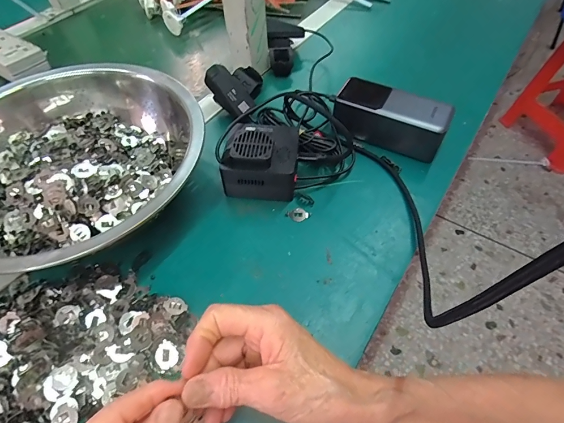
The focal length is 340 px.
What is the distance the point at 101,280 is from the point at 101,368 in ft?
0.25

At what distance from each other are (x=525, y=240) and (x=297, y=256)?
1241 millimetres

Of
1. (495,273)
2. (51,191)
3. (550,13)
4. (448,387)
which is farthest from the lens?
(550,13)

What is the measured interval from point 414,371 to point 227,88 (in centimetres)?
92.5

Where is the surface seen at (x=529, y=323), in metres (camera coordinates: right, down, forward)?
(0.763, 0.344, 1.044)

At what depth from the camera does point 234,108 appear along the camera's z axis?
1.395 ft

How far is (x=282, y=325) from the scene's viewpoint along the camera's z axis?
8.61 inches

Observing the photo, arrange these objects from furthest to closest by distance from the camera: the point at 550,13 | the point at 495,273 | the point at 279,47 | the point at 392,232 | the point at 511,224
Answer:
1. the point at 550,13
2. the point at 511,224
3. the point at 495,273
4. the point at 279,47
5. the point at 392,232

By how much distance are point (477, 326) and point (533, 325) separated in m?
0.17

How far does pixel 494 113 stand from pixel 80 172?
6.127ft

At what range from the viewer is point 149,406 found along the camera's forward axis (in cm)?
19.9

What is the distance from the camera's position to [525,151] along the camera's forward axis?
149.7 cm

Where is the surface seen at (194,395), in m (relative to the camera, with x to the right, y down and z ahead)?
(-0.053, 0.111, 0.205)

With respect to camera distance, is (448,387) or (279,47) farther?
(279,47)

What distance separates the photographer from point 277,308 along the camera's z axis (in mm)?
228

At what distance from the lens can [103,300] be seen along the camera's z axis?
294mm

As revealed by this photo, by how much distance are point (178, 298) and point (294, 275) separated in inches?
4.18

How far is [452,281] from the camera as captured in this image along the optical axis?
1.13 metres

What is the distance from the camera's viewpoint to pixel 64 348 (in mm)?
265

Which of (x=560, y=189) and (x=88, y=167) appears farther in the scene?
(x=560, y=189)

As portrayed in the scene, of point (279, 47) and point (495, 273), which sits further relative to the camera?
point (495, 273)

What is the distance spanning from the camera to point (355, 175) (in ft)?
1.27

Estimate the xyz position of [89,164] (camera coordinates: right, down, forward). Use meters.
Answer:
(-0.181, -0.044, 0.318)
